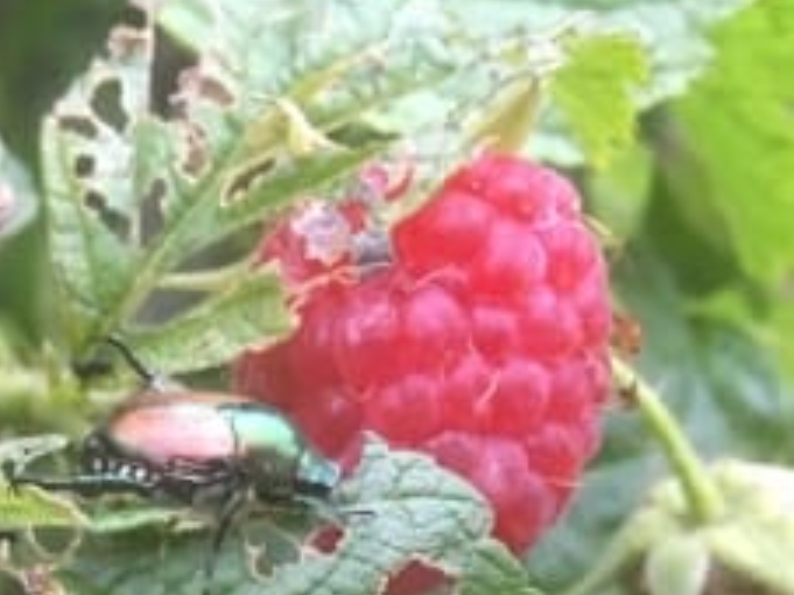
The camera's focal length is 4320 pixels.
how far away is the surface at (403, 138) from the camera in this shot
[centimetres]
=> ~19 cm
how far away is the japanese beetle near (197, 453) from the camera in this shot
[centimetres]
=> ~18 cm
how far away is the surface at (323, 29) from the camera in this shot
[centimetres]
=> ~20 cm
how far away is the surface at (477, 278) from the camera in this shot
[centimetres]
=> ~19 cm
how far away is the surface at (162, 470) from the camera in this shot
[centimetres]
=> ~18 cm
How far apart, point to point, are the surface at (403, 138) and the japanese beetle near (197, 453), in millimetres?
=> ~20 mm
